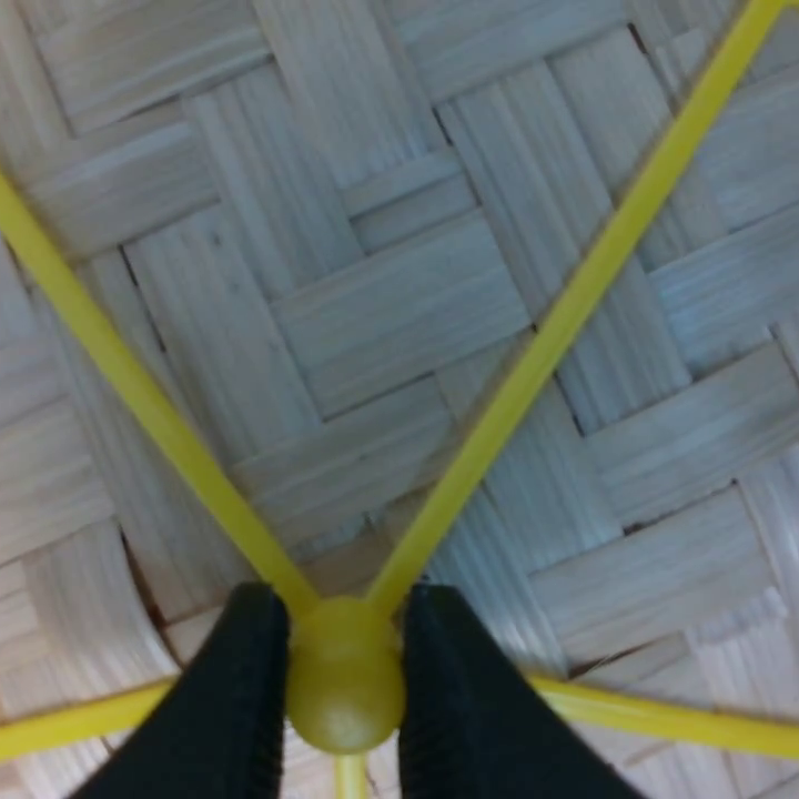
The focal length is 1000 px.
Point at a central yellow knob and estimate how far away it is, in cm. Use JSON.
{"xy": [343, 675], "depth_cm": 11.0}
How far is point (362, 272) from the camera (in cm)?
12.5
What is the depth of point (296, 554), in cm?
12.5
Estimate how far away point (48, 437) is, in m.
0.127
